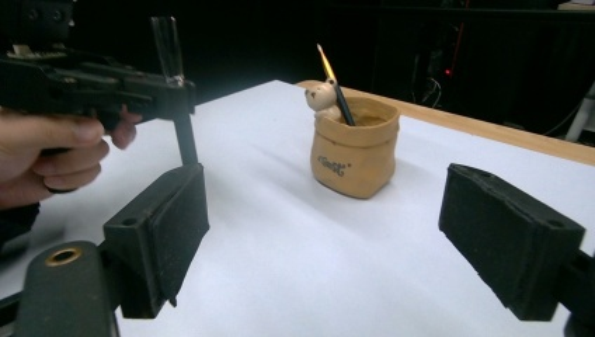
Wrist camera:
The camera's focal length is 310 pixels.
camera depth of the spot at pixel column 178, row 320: 20.1 cm
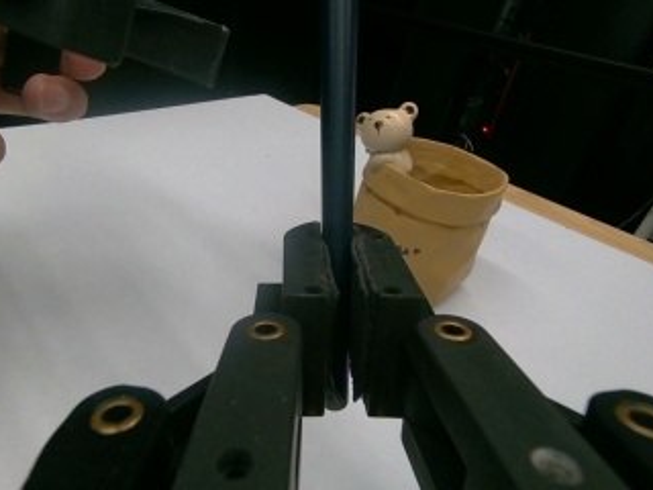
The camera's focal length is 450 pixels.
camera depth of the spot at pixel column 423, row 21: 119.0 cm
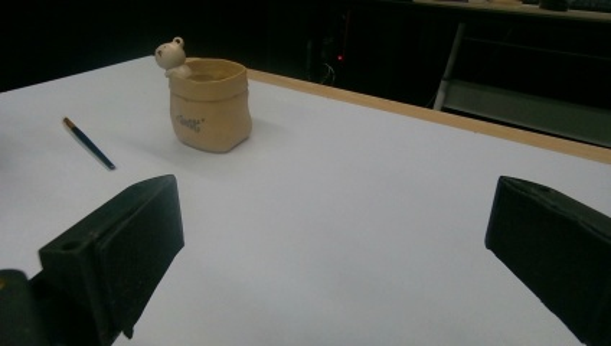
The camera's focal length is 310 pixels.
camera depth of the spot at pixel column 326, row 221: 24.8 cm
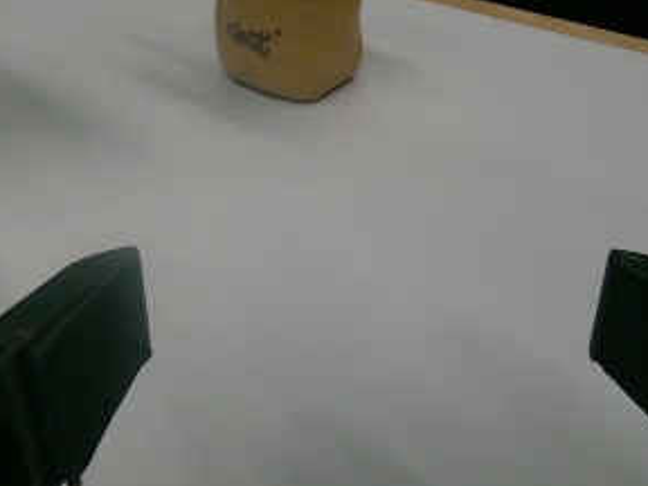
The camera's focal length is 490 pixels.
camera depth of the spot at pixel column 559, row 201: 21.4 cm
